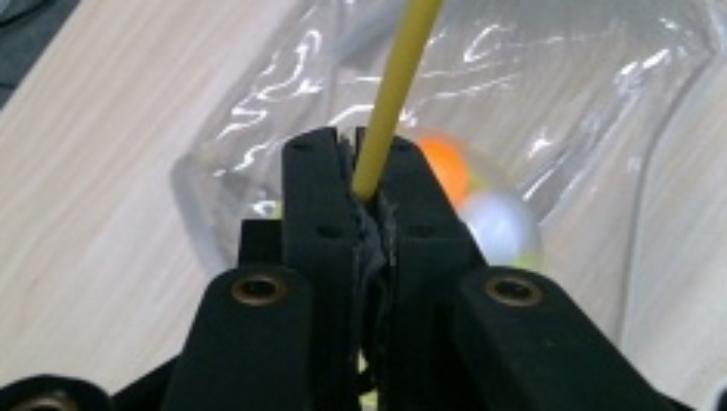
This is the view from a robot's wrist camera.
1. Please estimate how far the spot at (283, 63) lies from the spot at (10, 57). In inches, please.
36.6
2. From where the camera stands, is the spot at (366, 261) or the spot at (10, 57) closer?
spot at (366, 261)
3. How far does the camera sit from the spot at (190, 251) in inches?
16.8
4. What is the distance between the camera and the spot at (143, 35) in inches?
17.3
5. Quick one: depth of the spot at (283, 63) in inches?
16.8
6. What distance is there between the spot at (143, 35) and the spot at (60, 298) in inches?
7.4
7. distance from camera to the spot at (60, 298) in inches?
17.2
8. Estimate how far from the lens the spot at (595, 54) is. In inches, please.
15.9
